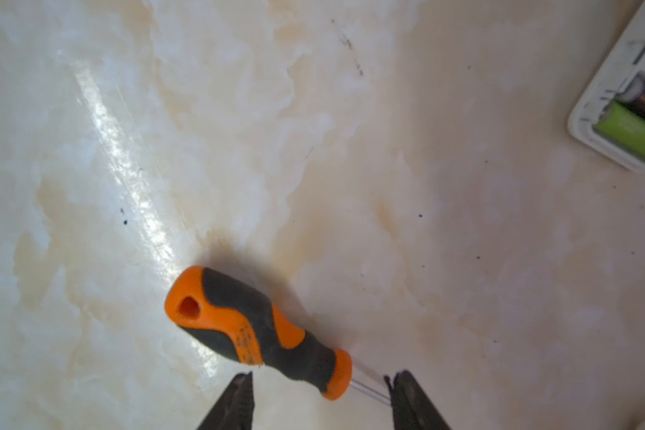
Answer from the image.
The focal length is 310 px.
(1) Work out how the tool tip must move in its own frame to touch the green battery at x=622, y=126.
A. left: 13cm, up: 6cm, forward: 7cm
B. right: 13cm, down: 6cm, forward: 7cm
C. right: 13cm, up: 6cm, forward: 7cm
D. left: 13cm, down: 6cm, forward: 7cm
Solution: C.
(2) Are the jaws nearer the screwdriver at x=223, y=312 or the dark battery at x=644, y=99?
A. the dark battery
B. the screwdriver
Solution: B.
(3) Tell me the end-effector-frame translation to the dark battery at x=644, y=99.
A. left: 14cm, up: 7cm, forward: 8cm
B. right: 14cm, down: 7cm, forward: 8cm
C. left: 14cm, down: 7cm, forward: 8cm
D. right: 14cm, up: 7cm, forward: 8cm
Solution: D.
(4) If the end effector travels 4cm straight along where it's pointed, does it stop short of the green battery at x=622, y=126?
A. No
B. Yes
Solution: B.
